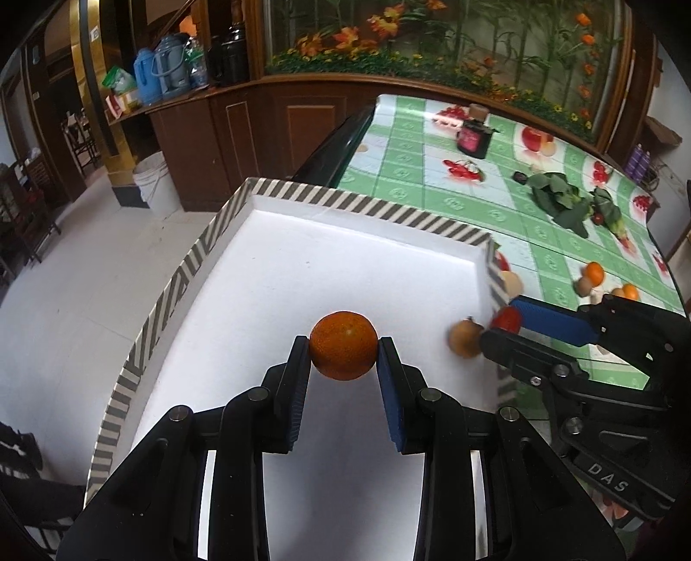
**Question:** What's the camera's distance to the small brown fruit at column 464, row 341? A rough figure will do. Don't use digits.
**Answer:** one hundred sixty-one millimetres

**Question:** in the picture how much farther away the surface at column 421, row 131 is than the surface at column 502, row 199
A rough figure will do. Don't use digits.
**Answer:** one hundred twenty-four millimetres

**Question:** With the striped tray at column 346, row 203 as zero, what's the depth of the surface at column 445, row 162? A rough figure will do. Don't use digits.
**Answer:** one hundred thirty-eight millimetres

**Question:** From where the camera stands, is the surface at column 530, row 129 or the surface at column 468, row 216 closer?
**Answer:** the surface at column 468, row 216

